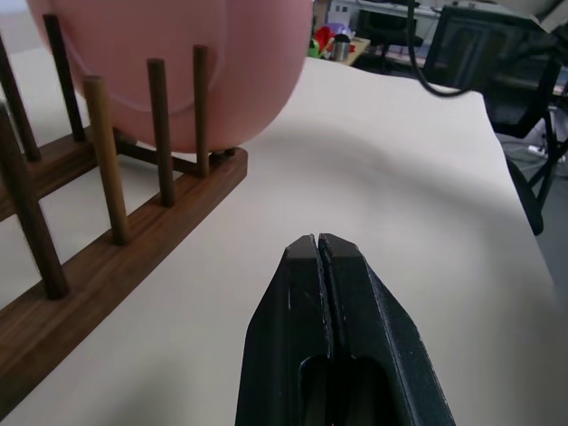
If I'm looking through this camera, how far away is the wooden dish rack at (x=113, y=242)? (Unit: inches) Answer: Approx. 6.7 in
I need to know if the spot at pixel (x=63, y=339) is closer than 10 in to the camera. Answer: Yes
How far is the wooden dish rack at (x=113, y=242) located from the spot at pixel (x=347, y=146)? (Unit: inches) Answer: Approx. 9.1 in
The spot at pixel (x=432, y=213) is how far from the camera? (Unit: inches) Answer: Approx. 10.4 in
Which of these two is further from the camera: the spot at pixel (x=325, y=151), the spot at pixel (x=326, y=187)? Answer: The spot at pixel (x=325, y=151)
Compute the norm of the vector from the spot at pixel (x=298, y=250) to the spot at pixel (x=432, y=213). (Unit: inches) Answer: Approx. 8.2 in
